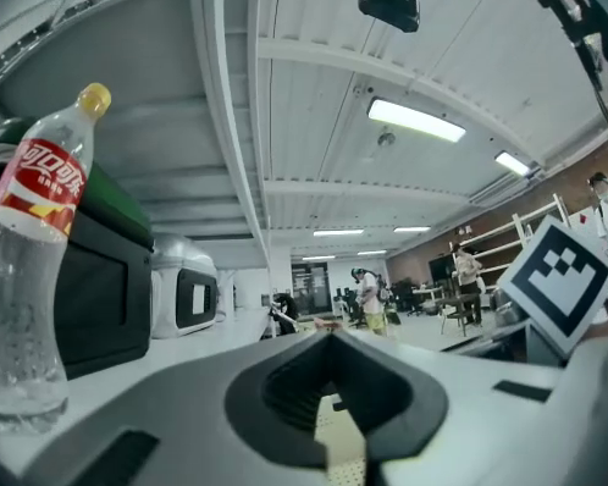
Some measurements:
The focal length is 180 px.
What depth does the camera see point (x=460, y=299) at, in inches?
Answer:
96.3
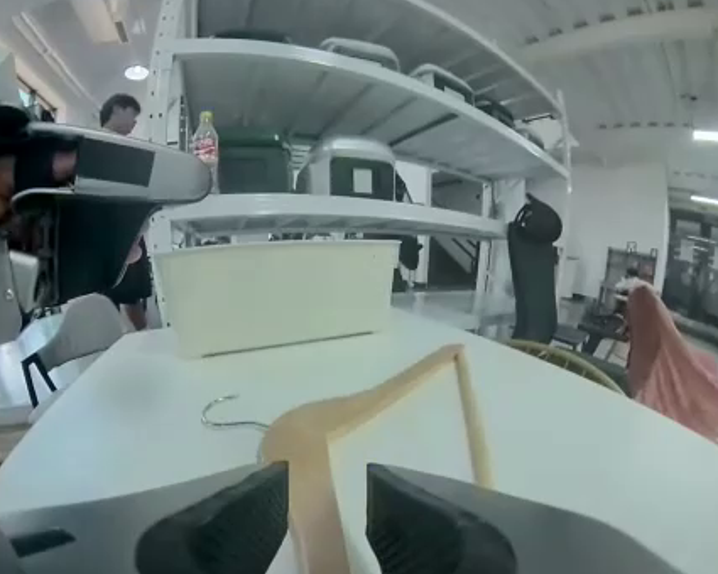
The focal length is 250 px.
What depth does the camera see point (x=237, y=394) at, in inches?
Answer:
8.6
